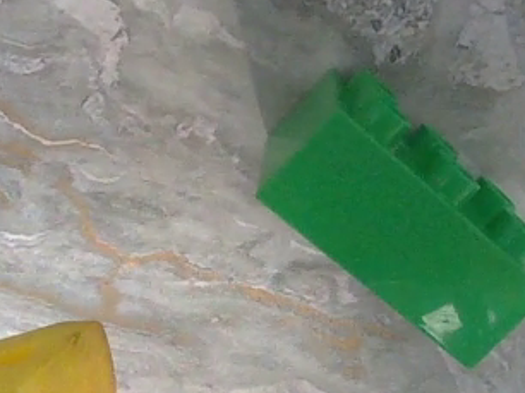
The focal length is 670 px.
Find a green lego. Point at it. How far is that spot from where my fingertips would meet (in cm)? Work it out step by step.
Where the fingertips would meet: pixel (366, 350), depth ~ 9.3 cm
Green lego: pixel (366, 182), depth ~ 10.4 cm
Ahead = object depth - fingertip depth = 10.4 - 9.3 = 1.1 cm
Right of the fingertips ~ 0.0 cm
Down from the fingertips ~ -2.2 cm
Straight-line distance = sqrt(ahead**2 + right**2 + down**2) = sqrt(1.1**2 + 0.0**2 + (-2.2)**2) = 2.5 cm
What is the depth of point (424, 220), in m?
0.11
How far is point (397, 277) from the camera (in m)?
0.11
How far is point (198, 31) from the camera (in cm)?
12.7
